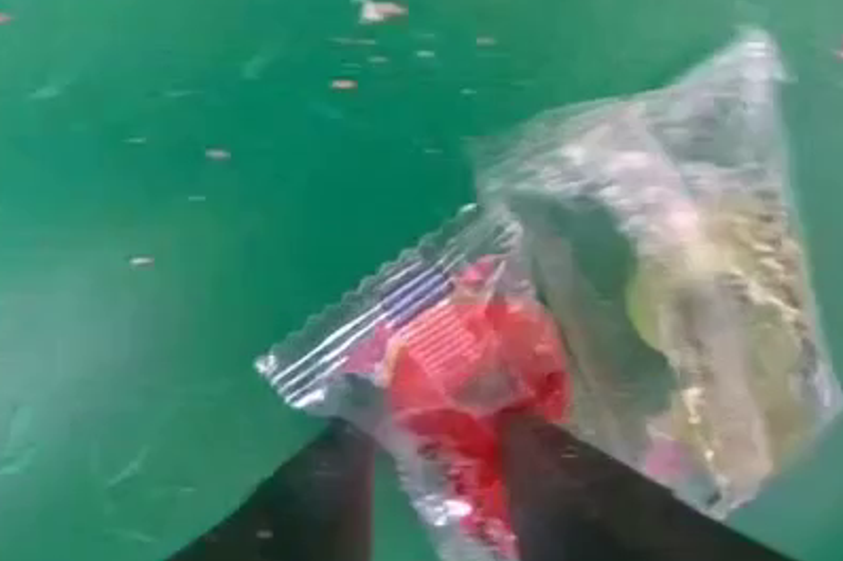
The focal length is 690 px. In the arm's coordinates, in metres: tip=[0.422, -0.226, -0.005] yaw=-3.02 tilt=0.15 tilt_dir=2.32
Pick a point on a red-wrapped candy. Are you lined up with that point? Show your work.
Red-wrapped candy: pixel (462, 382)
Going straight down, the gripper lands at: (444, 439)
Gap right in the image ≈ 0.001 m
Gap up in the image ≈ 0.016 m
Image right, in the arm's axes = (cos(yaw), sin(yaw)) = (cos(-3.02), sin(-3.02)) = (-0.993, -0.121)
Image up, in the arm's axes = (-sin(yaw), cos(yaw)) = (0.121, -0.993)
Move = gap right * image right + gap up * image up = 0.001 * (-0.993, -0.121) + 0.016 * (0.121, -0.993) = (0.001, -0.016) m
New position = tip + move = (0.422, -0.226) + (0.001, -0.016) = (0.423, -0.242) m
Distance to move = sqrt(0.001^2 + (-0.016)^2) = 0.016 m
Lined up (within 0.02 m)? 0.016 < 0.02, so yes
